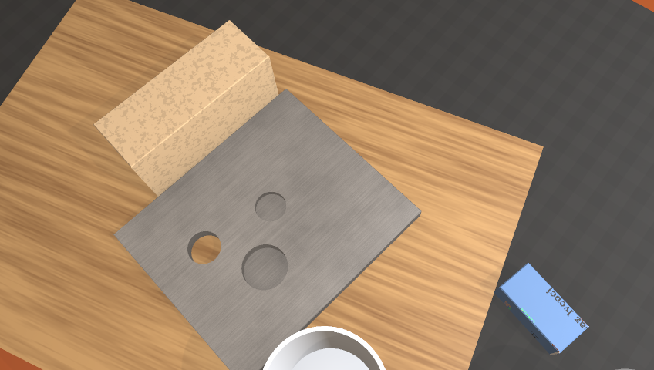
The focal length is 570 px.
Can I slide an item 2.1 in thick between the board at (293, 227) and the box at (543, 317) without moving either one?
yes
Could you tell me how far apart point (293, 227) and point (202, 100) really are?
5.4 in
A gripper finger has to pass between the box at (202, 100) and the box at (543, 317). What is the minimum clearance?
10.8 in
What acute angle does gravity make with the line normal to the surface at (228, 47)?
0°
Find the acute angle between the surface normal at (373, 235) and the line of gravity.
0°
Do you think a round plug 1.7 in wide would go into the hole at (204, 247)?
no
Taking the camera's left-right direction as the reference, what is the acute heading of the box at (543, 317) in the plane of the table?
52°
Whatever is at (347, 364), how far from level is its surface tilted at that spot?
0°
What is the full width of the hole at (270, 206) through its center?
1.1 in
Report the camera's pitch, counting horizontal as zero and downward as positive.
69°
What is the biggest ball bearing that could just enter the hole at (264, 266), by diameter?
1.6 in
